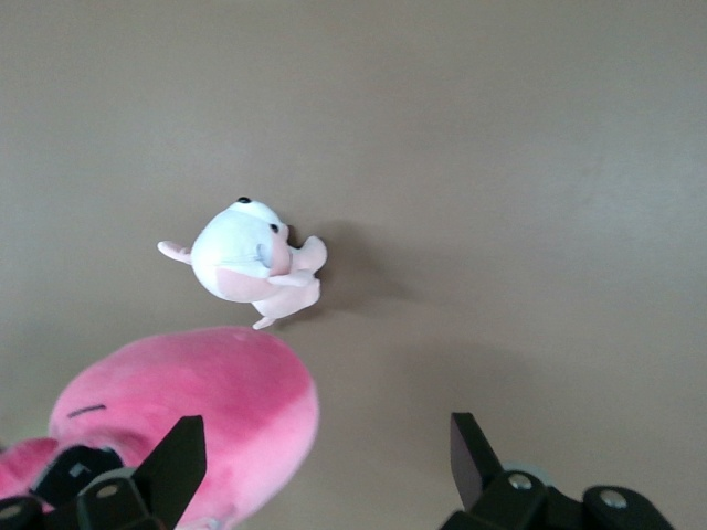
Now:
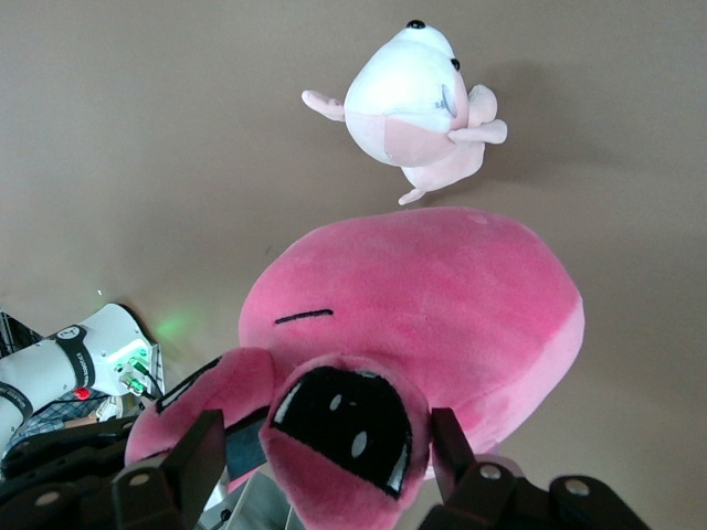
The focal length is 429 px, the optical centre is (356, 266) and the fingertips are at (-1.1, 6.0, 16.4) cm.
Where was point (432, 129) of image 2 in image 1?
[254, 276]
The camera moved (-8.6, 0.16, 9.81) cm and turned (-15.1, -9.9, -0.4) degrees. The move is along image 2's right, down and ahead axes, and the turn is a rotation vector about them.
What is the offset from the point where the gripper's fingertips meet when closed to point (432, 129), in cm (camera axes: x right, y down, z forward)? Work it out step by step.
Match in image 1: (254, 276)
Lens distortion: small
With the camera's turn undone = (254, 276) rotated by (15.1, 9.9, 0.4) degrees = (329, 161)
Shift in x = 329 - 432 = -103 px
Pixels from centre = 329 - 356 = -27 px
Depth = (focal length × move right - pixels from centre × move ahead) / shift = (429 × (-8.6) - (-27) × 9.81) / (-103) = (-3689.4 - (-264.87)) / (-103) = -3424.53 / (-103) = 33.2 cm
Right of the camera = (x - centre x) × depth / focal length = (432 - 356) × 33.2 / 429 = 5.9 cm
Down from the camera = (y - centre y) × depth / focal length = (129 - 266) × 33.2 / 429 = -10.6 cm
From the fingertips = (right, down, depth) - fingertips = (5.9, -10.6, 33.2) - (-1.1, 6.0, 16.4) = (7.0, -16.6, 16.8) cm
Between the fingers? no
